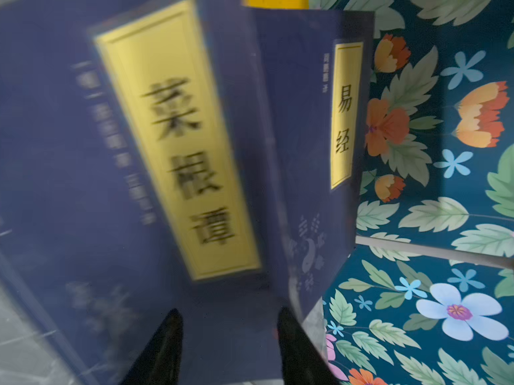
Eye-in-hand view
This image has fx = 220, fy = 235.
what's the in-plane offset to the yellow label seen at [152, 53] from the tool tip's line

Lining up the fingers on the yellow label seen at [152, 53] means moving them 2.7 cm left and 9.3 cm up.

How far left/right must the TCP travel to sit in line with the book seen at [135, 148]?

The left-right offset of the book seen at [135, 148] with respect to the end effector is 3.9 cm left.

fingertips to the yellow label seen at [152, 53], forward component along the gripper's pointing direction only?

The forward offset of the yellow label seen at [152, 53] from the gripper's fingertips along the gripper's axis is 3.7 cm.

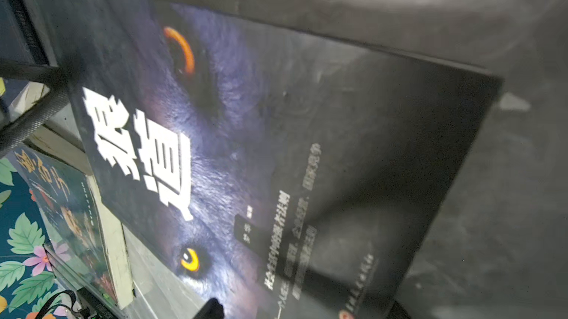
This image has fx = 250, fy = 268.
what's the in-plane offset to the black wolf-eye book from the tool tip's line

Lining up the fingers on the black wolf-eye book means moving them 0.6 cm left and 5.5 cm up.

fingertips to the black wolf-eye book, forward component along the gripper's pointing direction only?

The forward offset of the black wolf-eye book from the gripper's fingertips along the gripper's axis is 1.6 cm.

